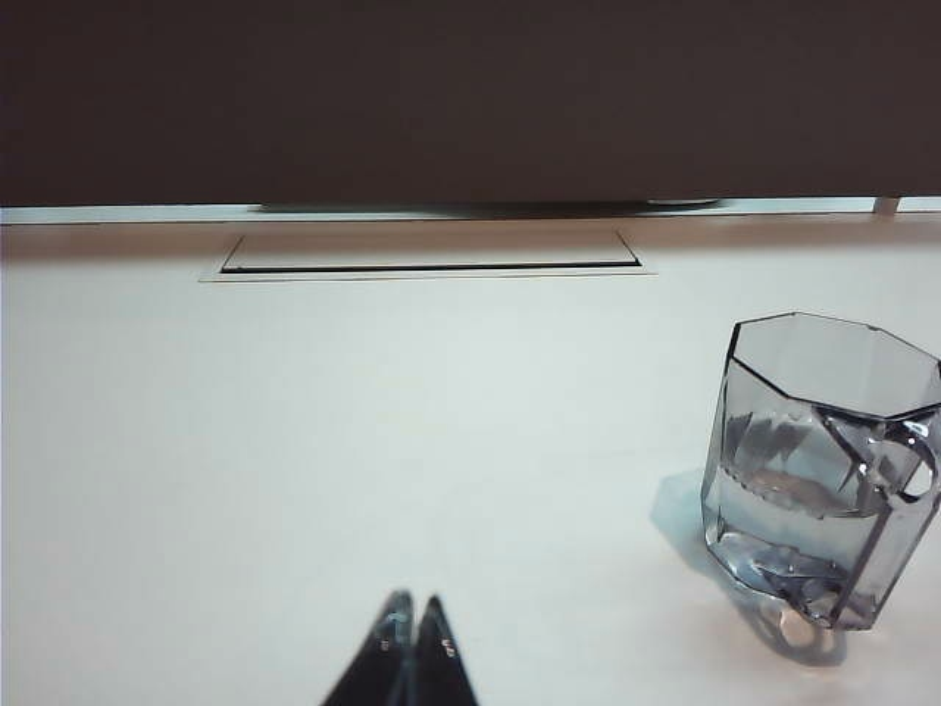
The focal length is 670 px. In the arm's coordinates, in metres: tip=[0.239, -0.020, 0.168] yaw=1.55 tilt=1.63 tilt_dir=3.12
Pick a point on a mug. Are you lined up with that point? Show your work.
Mug: at (822, 468)
Where the gripper would land if lowered vertically: below the image
Gap right in the image ~ 0.124 m
Gap up in the image ~ 0.125 m
Image right, in the arm's axes = (cos(yaw), sin(yaw)) = (cos(1.55), sin(1.55)) = (0.021, 1.000)
Image up, in the arm's axes = (-sin(yaw), cos(yaw)) = (-1.000, 0.021)
Move = gap right * image right + gap up * image up = 0.124 * (0.021, 1.000) + 0.125 * (-1.000, 0.021) = (-0.122, 0.127) m
Target = tip + move = (0.239, -0.020) + (-0.122, 0.127) = (0.117, 0.107) m
Distance to move = sqrt((-0.122)**2 + 0.127**2) = 0.176 m
Lined up (within 0.02 m)? 0.176 >= 0.02, so no
